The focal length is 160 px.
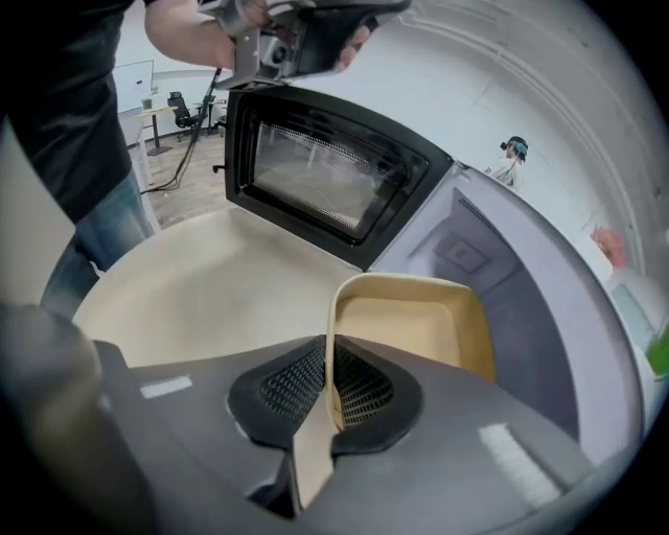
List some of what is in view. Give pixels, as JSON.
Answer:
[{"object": "food container", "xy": [418, 325]}]

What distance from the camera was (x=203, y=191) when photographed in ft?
4.847
